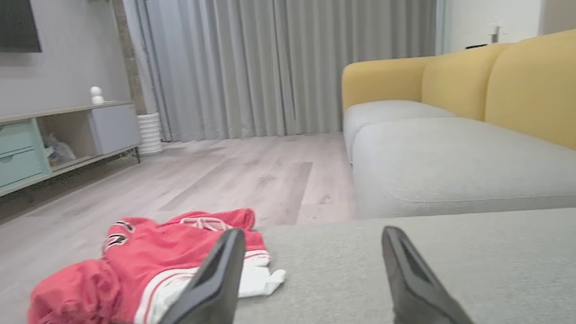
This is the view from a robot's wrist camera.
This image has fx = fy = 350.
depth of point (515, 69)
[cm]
134.6cm
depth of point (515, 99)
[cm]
133.4cm
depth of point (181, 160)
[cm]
299.1cm
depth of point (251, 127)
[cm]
388.3cm
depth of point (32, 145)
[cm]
198.7cm
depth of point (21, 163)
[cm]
191.6cm
